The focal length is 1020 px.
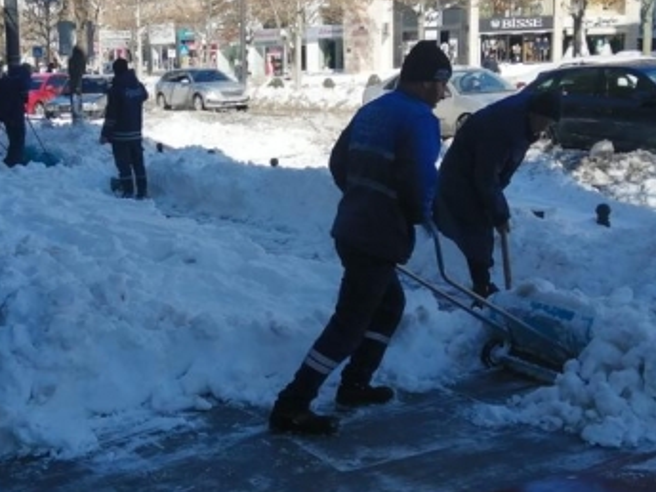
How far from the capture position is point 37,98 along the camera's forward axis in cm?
3293

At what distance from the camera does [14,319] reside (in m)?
5.32

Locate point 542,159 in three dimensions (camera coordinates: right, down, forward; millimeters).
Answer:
(3103, -1264, 14996)

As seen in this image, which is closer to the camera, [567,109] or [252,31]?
[567,109]

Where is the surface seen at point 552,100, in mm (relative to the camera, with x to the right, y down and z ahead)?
(1317, -862, 6087)

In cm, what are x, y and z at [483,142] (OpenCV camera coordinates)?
(94, -63, 624)

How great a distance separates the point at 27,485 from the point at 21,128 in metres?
12.3

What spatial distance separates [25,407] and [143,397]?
62 cm

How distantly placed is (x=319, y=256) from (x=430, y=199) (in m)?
4.95

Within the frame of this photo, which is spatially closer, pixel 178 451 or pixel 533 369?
pixel 178 451

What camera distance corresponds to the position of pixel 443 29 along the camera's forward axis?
2603 inches

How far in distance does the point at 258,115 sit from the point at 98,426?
2495 centimetres

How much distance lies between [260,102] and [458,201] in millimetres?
33287

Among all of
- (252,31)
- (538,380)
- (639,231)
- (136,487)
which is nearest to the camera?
(136,487)

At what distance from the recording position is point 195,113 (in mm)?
29862

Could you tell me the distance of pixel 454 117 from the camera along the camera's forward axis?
19.6 metres

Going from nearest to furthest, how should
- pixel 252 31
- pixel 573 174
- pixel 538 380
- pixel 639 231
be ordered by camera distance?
pixel 538 380
pixel 639 231
pixel 573 174
pixel 252 31

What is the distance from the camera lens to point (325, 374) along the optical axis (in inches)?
182

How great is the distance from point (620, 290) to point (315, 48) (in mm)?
65149

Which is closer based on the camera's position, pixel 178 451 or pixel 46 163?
pixel 178 451

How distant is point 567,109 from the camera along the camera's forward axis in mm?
15766

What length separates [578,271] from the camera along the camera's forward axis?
808 centimetres

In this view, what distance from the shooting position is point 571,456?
14.7 feet
